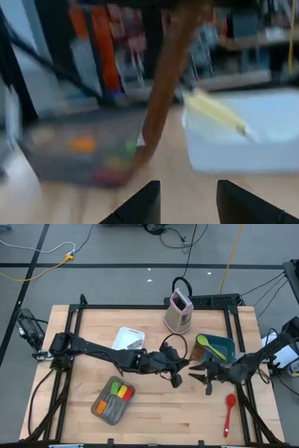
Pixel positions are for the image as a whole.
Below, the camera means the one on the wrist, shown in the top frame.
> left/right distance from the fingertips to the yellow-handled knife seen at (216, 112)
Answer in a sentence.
I need to move sideways to line up with the yellow-handled knife seen at (216, 112), and the move is 80 millimeters to the right.
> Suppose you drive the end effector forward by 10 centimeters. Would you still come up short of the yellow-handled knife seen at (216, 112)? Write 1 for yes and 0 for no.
1
